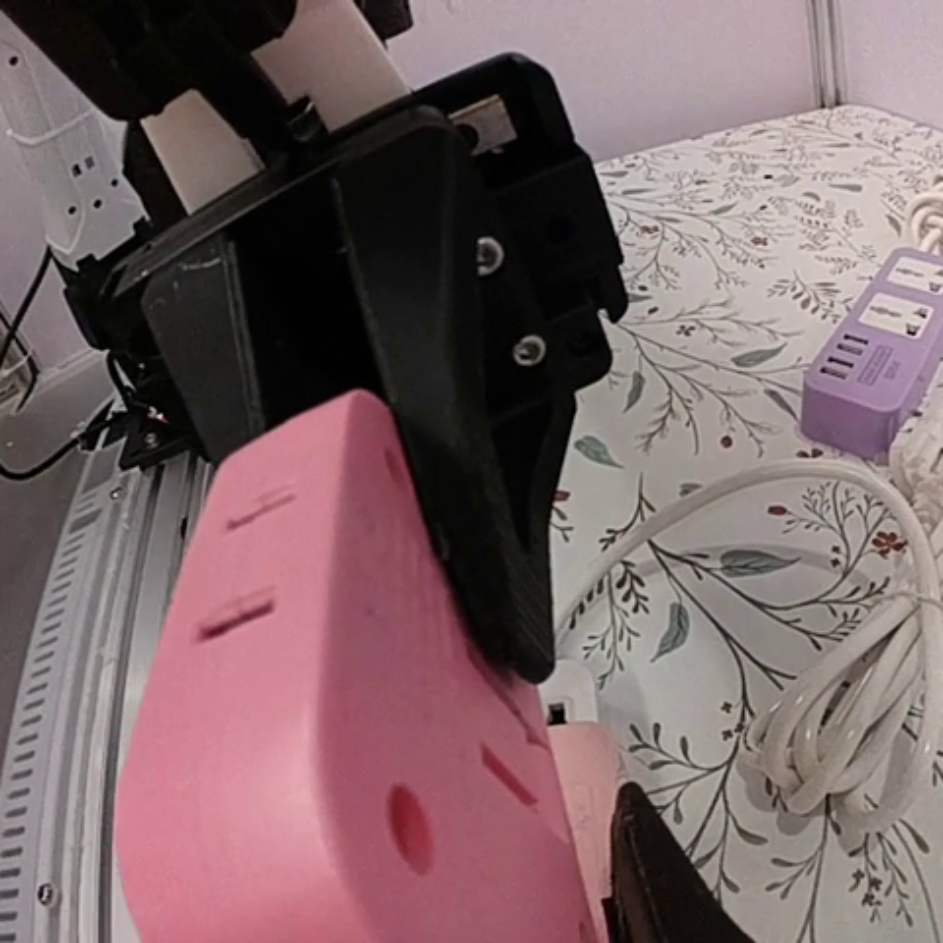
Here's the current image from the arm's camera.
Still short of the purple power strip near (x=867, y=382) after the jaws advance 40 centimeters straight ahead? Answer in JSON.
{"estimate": false}
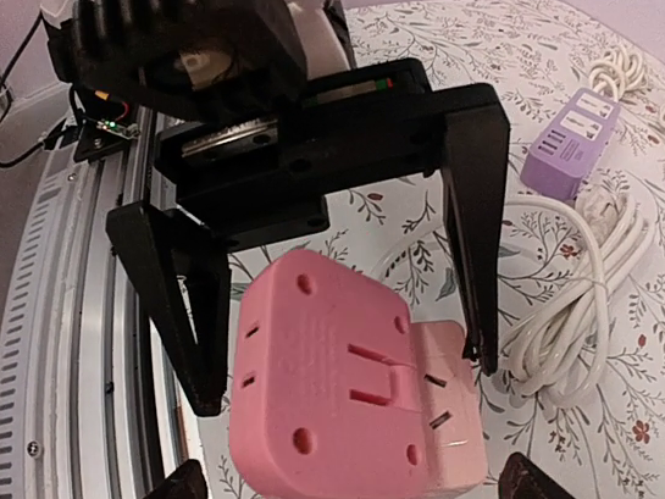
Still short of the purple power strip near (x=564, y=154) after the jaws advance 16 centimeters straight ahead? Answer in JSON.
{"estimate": true}
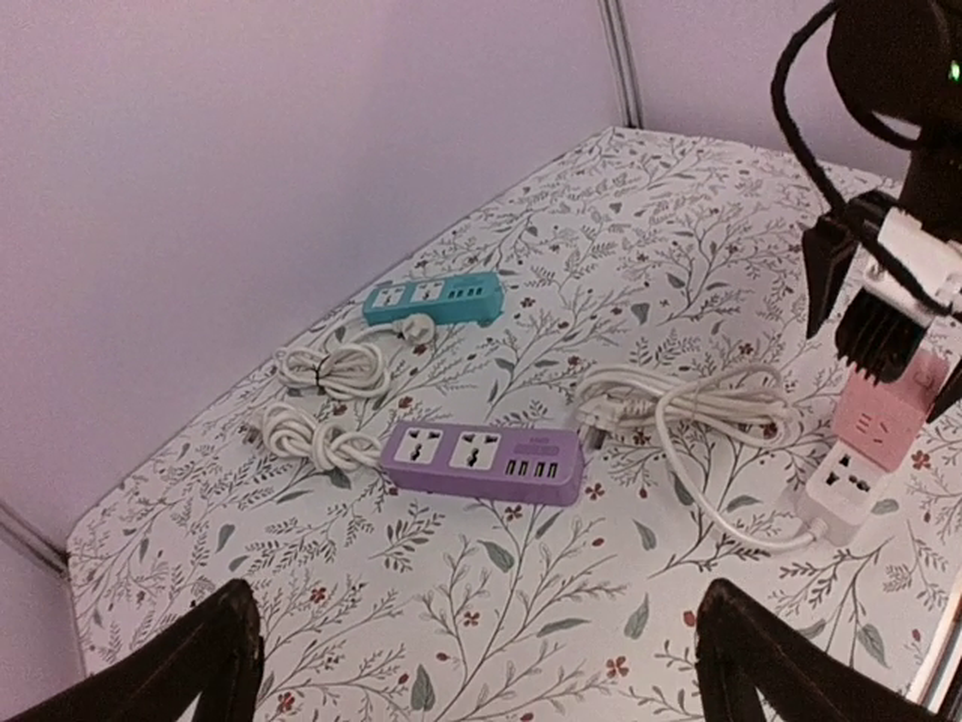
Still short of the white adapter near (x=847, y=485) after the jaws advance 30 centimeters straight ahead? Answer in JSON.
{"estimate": false}
